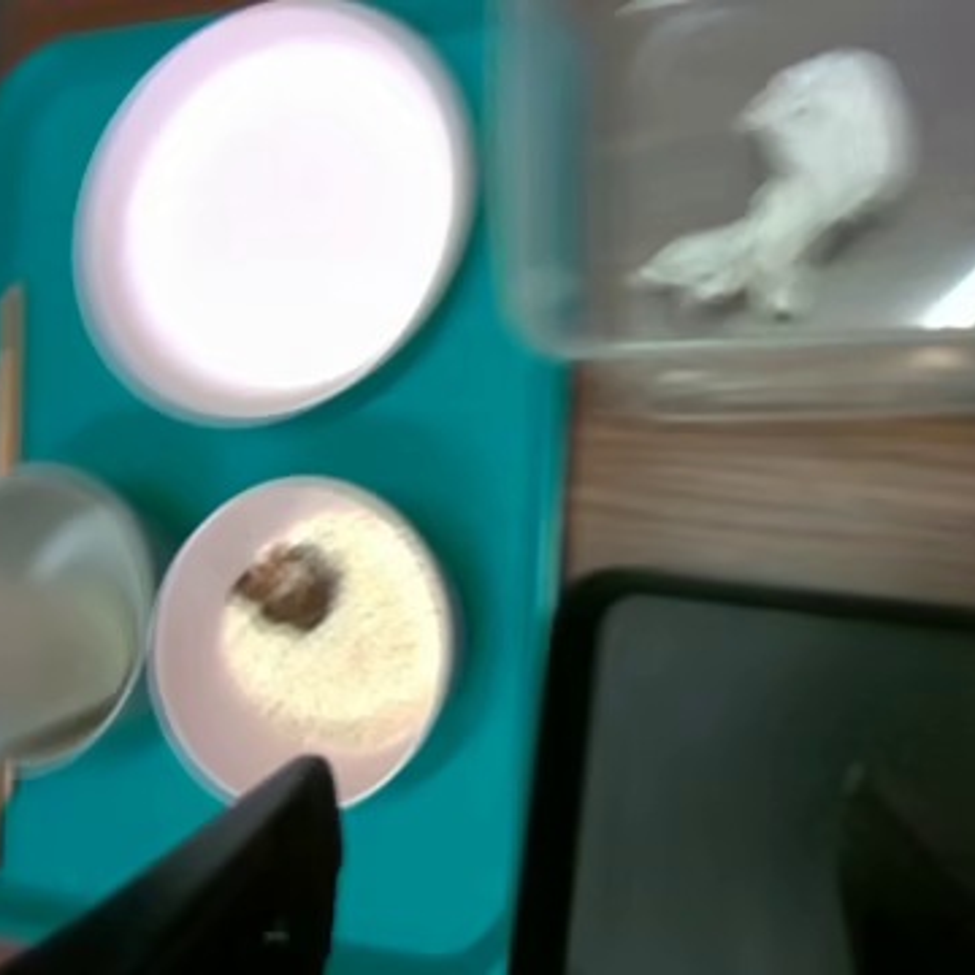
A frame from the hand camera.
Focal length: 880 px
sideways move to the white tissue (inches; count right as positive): +3
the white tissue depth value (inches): 12
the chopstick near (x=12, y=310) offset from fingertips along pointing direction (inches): 14
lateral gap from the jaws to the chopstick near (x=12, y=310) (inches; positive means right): -11
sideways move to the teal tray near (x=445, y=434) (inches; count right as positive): -2
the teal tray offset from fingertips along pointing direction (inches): 10
